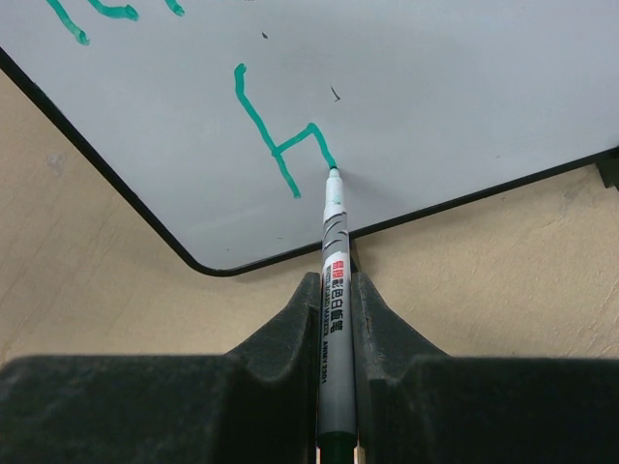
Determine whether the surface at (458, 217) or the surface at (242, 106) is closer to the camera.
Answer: The surface at (242, 106)
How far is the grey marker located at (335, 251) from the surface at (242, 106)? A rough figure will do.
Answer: 3 inches
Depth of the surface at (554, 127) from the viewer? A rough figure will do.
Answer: 8 inches
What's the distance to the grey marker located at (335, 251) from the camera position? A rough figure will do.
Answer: 6 inches
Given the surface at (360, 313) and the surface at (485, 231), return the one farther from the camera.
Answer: The surface at (485, 231)
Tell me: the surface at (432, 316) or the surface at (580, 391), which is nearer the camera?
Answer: The surface at (580, 391)
